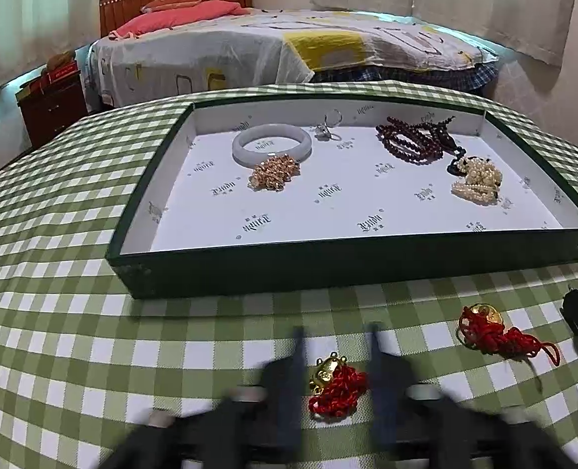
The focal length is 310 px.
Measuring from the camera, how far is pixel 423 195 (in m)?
0.213

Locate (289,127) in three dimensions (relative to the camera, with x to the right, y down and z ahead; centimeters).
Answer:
(-0.1, -10.1, 27.9)

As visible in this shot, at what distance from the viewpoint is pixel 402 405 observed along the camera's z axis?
0.236 ft

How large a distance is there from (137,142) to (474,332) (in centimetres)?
35.5

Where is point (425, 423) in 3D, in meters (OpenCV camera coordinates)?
(0.035, 0.051, 0.064)

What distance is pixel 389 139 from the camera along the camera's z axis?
0.901 ft

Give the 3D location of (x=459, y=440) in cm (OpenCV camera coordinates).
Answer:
(3.8, 4.8, 5.1)

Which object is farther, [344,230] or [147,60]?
[147,60]

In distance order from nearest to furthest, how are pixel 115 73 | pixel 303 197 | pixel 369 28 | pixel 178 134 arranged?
1. pixel 303 197
2. pixel 178 134
3. pixel 369 28
4. pixel 115 73

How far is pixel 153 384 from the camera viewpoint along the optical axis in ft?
0.393

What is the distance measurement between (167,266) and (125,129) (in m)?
0.299

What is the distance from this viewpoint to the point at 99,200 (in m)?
0.229

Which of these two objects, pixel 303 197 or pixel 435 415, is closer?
pixel 435 415

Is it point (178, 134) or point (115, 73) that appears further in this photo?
point (115, 73)

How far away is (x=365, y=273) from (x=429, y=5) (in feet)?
6.193

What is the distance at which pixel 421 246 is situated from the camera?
13.7 cm

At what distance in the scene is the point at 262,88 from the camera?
43.4 cm

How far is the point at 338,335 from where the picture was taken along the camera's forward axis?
137 millimetres

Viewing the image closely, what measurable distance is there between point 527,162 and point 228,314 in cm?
29.8

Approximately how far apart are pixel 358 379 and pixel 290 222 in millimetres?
107

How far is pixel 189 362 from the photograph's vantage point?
0.423 feet

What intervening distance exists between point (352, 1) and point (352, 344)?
7.046 ft

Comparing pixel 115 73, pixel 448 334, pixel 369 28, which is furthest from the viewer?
pixel 115 73
